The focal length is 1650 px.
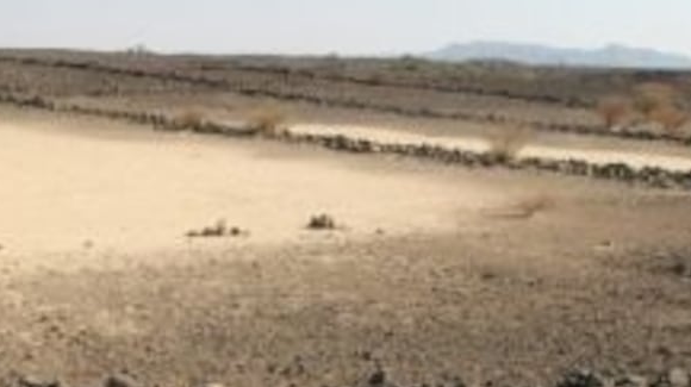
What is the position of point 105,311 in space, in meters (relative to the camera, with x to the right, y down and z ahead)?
(-2.03, 1.00, 13.96)

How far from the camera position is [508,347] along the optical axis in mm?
12771

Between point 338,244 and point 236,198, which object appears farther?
point 236,198

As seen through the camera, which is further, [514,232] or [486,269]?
[514,232]

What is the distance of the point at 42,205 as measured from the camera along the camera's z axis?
2186 centimetres

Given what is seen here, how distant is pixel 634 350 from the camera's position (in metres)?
12.6

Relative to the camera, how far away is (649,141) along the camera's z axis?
38702 millimetres

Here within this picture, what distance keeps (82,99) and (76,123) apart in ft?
37.2

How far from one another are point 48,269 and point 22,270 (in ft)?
0.87

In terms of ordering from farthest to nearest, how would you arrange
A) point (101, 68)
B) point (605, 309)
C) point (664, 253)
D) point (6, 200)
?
point (101, 68) → point (6, 200) → point (664, 253) → point (605, 309)

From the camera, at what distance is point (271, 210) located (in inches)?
859

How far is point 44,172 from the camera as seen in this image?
87.1 ft

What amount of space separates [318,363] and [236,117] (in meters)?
32.4

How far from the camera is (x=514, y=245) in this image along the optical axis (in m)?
18.7

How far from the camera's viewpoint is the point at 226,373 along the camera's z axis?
38.2ft

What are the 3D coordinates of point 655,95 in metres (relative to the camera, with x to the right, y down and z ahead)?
(10.08, -3.17, 53.83)

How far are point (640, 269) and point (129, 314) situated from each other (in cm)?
578

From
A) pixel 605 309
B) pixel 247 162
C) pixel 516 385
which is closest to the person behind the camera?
pixel 516 385

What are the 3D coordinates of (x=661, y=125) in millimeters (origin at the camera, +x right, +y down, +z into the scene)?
(8764, -1879, 45916)

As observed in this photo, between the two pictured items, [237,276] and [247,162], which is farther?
[247,162]

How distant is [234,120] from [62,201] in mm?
20055

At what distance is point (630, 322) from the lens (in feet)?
45.6

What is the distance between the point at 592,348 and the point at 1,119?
2863cm
